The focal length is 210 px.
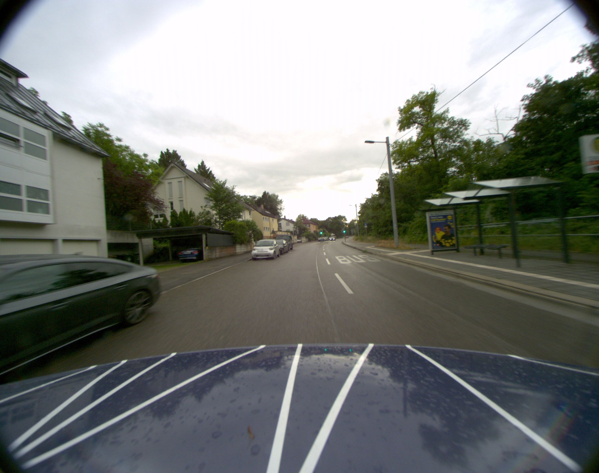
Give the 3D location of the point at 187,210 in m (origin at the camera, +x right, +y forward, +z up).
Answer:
(-15.04, 27.96, 3.74)

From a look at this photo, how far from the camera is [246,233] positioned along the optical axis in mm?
22674

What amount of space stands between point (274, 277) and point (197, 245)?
36.6ft

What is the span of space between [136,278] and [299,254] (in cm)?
1562

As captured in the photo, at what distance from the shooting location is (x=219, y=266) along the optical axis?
12812 mm

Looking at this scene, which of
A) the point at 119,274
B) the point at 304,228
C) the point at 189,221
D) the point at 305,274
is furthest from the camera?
the point at 304,228

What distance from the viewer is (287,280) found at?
824 cm

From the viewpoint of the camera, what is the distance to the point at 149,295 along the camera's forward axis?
4362 millimetres

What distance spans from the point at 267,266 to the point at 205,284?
183 inches

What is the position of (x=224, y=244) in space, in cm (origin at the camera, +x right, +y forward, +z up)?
(-668, 1850, -50)

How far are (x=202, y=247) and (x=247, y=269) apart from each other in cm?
766

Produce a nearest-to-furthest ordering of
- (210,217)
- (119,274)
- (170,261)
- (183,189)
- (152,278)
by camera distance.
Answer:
(119,274) < (152,278) < (170,261) < (210,217) < (183,189)

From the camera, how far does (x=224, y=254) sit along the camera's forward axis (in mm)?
18053

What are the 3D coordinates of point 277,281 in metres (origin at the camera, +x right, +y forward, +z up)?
(-0.92, 8.33, -1.67)

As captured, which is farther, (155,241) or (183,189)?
(183,189)

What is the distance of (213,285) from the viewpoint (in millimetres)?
7948

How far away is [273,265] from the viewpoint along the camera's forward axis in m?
13.1

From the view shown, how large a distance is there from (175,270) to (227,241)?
7.61 m

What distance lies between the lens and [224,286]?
779cm

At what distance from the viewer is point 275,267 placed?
469 inches

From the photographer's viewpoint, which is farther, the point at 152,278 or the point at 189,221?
the point at 189,221

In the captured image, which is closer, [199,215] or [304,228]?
[199,215]

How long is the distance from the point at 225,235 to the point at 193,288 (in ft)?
38.6
